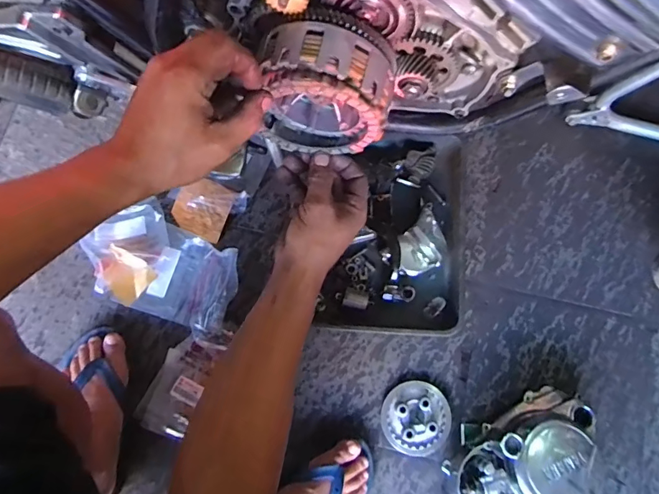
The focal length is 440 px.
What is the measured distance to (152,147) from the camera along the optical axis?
30.7 centimetres

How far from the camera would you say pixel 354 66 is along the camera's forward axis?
340 mm

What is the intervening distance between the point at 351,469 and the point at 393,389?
136 millimetres

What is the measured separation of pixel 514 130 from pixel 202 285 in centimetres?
62.4

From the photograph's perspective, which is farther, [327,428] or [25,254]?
[327,428]

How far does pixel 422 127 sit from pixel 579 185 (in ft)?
1.528

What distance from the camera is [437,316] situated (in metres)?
0.719

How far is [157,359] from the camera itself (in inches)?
28.07

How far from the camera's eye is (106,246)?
74.5 cm

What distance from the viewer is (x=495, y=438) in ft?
2.185

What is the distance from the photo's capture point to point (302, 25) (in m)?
0.344

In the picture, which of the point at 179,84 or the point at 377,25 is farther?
the point at 377,25

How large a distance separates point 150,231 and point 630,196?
851 mm

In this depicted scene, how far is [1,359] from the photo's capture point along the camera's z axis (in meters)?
0.358

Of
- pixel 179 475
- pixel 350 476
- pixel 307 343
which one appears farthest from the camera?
pixel 307 343

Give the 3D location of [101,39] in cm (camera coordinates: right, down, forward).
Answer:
(-22.4, -20.4, 43.7)

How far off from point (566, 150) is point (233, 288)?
2.124 ft

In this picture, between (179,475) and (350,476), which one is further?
(350,476)

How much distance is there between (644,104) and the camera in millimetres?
818

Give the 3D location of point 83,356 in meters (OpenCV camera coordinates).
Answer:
(-0.386, 0.171, 0.697)

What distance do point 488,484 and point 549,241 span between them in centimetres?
41.3

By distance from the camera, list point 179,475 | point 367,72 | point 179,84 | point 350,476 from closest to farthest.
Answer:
point 179,84
point 367,72
point 179,475
point 350,476

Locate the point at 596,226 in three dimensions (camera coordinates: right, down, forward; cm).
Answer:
(47.4, -3.7, 77.6)
